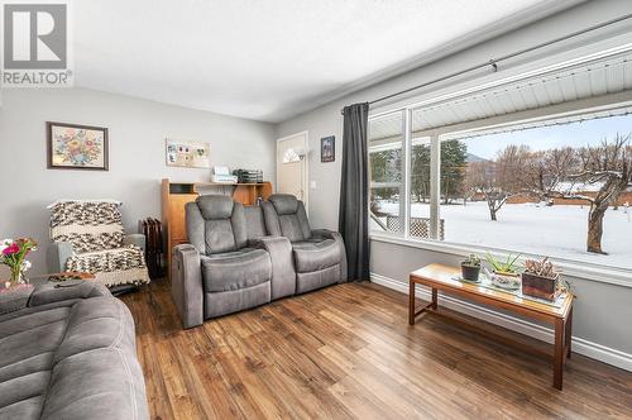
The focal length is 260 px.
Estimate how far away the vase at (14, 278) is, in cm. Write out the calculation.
Opposite edges: (5, 281), (27, 281)
Physical span ≈ 13.7 cm
Span in pixels = 27 − 5 = 22 px
Depth = focal length × physical span / span in pixels = 260 × 13.7 / 22 = 161.9 cm
